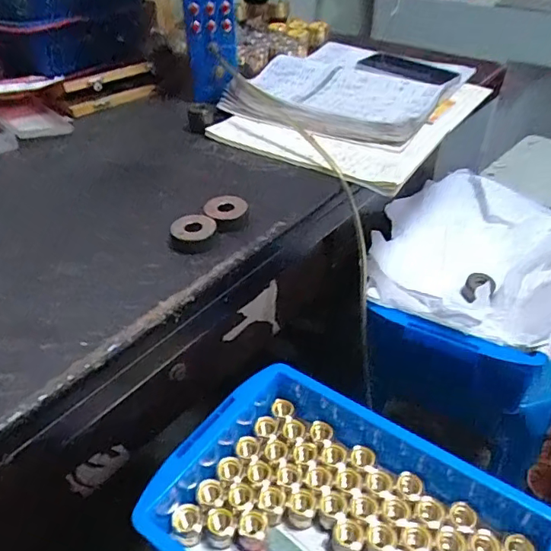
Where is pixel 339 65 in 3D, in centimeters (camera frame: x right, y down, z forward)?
(9.2, -30.3, 73.8)

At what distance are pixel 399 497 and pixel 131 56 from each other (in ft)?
2.508

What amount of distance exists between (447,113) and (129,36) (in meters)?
0.512

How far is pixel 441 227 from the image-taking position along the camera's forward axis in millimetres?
849

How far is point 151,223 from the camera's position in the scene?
1.613ft

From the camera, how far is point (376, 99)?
64.3 centimetres

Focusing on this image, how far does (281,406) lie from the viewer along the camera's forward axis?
625 mm

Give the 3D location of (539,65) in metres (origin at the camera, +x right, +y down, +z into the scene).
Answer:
(0.700, -0.557, 1.351)

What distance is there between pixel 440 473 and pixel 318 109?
46.1 centimetres

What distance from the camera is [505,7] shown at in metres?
1.255

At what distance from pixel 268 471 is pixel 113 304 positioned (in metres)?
0.284

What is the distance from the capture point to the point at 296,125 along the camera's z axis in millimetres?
628

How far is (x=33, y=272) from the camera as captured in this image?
0.430m

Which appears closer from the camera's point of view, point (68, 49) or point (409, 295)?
point (409, 295)

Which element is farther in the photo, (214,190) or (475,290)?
(475,290)

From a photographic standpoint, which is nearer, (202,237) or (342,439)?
(202,237)

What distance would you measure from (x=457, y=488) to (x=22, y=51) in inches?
34.08

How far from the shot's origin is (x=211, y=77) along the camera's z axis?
661 mm

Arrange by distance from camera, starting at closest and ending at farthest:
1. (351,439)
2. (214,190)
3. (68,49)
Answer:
(214,190) < (351,439) < (68,49)

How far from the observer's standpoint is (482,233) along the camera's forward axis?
0.839 m

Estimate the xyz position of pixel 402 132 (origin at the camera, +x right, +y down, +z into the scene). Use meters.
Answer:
(0.149, -0.168, 0.602)

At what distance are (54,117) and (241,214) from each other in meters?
0.349

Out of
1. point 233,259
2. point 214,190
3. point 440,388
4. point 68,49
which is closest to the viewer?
point 233,259
